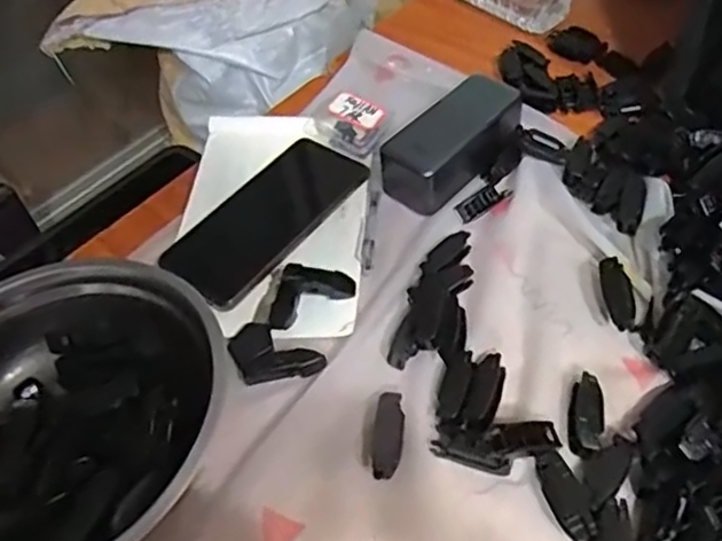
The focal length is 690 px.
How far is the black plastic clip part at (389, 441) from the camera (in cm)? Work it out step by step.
Opposite edges: (391, 392), (383, 479)
Physical span ≈ 5.4 cm
Span in pixels = sqrt((391 - 383)^2 + (479 - 392)^2) = 87 px
Distance from the camera = focal length * physical span / span in pixels = 690 * 5.4 / 87 = 42.8 cm
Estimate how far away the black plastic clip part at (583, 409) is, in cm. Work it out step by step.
Opposite edges: (585, 371), (585, 459)
Physical span ≈ 5.5 cm
Span in pixels = 459 - 371 = 88 px
Distance from the camera = focal length * physical span / span in pixels = 690 * 5.5 / 88 = 43.1 cm
